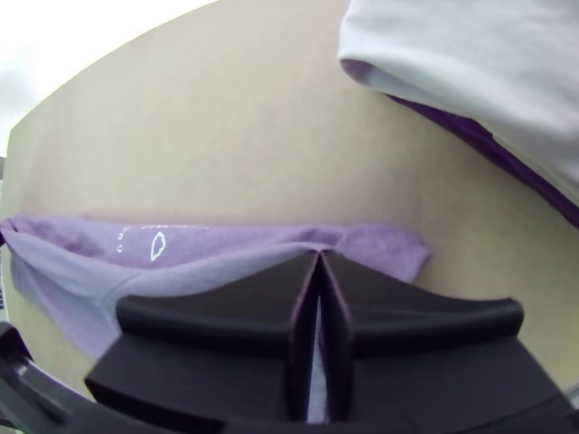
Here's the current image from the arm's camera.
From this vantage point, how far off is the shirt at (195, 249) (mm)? ~171 millimetres.
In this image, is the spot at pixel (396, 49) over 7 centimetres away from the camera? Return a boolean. True
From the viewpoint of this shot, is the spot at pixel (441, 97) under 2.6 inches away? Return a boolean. False
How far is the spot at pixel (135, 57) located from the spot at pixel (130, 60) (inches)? ~0.4 inches.
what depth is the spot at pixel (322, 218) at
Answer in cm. ~19.1 centimetres.
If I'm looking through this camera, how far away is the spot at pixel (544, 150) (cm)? ~7.9 centimetres.
